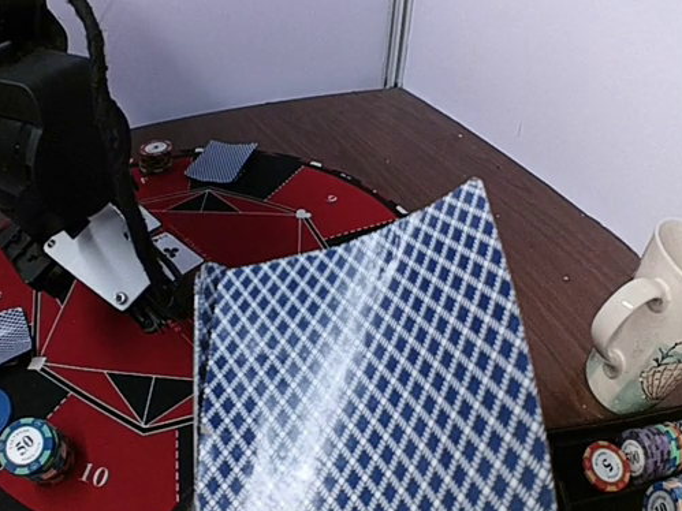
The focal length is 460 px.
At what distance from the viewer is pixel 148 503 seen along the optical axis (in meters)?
0.236

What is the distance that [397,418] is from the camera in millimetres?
69

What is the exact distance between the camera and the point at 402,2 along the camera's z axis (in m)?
0.743

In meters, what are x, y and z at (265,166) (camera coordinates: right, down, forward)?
(-0.089, -0.107, 0.540)

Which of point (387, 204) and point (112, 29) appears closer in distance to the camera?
point (387, 204)

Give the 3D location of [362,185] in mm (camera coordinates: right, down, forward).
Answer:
(25, -80, 524)

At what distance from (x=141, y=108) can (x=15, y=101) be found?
556 mm

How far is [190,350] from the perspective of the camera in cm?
32.9

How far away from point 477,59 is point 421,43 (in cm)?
14.3

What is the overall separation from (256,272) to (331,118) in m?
0.610

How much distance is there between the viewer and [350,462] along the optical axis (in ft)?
0.222

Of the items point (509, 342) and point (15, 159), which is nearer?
point (509, 342)

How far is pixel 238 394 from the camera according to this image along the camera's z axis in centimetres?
8.2

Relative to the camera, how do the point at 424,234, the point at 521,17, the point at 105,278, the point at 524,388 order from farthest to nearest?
the point at 521,17, the point at 105,278, the point at 424,234, the point at 524,388

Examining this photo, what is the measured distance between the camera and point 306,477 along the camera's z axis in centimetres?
6.9

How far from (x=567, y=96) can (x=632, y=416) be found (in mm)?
405

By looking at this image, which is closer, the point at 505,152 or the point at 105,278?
the point at 105,278

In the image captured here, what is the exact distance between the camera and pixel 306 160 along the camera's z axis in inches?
22.16

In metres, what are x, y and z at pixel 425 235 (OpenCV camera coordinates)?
(0.016, -0.004, 0.086)

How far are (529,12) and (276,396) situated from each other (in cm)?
63.6

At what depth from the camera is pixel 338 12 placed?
2.365 ft

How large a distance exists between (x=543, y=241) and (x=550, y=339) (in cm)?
14.6

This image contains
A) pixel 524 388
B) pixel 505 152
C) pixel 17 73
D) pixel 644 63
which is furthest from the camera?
pixel 505 152
